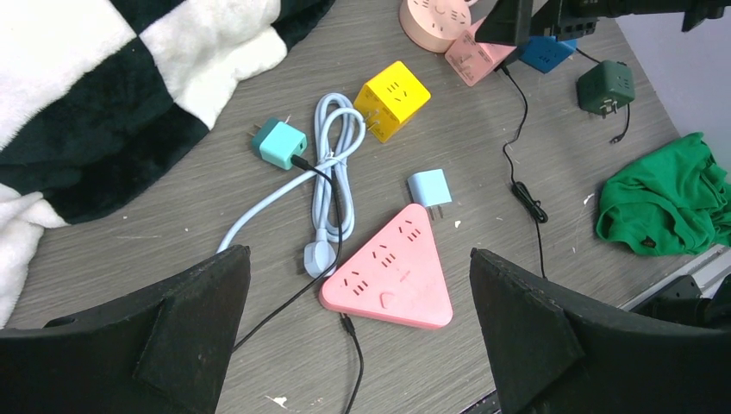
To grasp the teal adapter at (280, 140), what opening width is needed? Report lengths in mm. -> Looks like 50 millimeters.
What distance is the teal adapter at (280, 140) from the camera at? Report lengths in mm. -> Somewhere near 388 millimeters.
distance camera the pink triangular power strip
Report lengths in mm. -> Its depth is about 375 millimeters.
